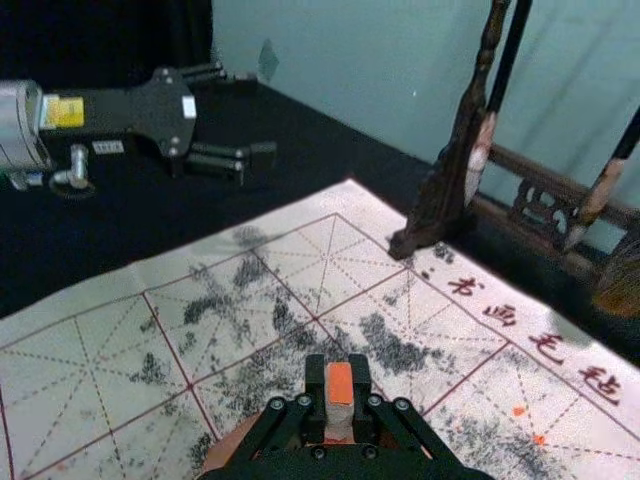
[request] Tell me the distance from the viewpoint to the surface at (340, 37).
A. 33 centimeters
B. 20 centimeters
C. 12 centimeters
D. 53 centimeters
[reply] D.
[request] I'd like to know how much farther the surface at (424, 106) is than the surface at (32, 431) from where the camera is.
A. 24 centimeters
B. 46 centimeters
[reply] A.
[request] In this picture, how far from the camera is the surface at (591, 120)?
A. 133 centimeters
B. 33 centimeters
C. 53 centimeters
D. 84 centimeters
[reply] B.
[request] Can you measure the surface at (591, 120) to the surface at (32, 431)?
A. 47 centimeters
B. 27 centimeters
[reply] A.
